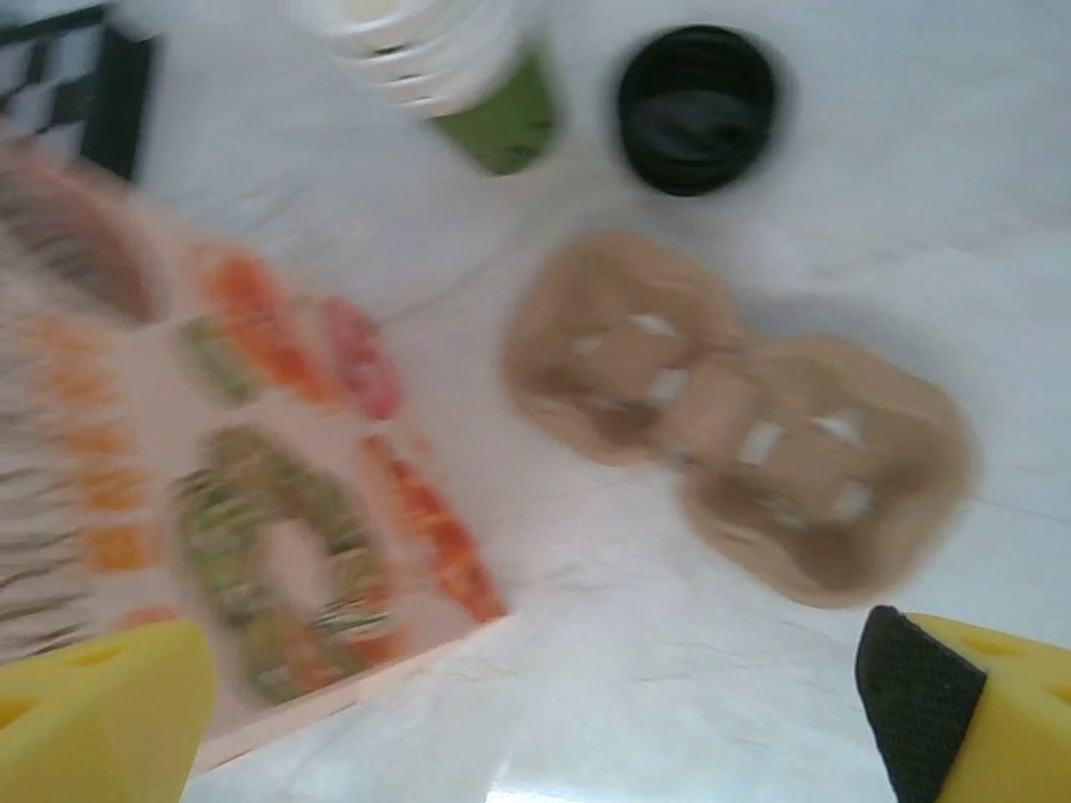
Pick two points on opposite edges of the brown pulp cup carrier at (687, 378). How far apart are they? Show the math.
Physical size ≈ 21.1 cm
Edges: (537, 282), (935, 539)
Apparent size = √((935 − 537)² + (539 − 282)²) = 474 px
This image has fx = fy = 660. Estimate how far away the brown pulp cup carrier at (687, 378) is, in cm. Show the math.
Distance from the camera = focal length × physical size / apparent size = 660 × 21.1 / 474 = 29.4 cm
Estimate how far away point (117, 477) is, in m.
0.18
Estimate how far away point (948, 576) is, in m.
0.29
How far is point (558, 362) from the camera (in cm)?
36.2
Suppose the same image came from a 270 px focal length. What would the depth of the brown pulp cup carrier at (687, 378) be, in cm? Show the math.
Distance from the camera = focal length × physical size / apparent size = 270 × 21.1 / 474 = 12.0 cm
